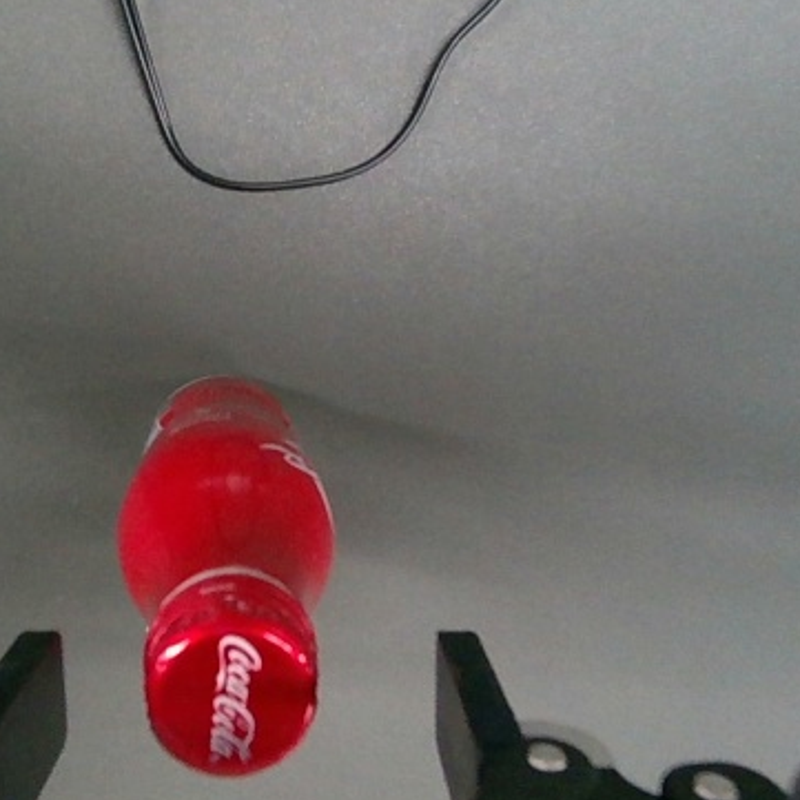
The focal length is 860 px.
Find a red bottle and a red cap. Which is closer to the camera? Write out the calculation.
Red bottle: at (224, 519), depth ≈ 19.0 cm
Red cap: at (229, 652), depth ≈ 12.9 cm
Comparison: 12.9 < 19.0
Closer: red cap
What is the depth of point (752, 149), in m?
0.32
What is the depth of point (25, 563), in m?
0.30
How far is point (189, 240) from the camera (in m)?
0.30
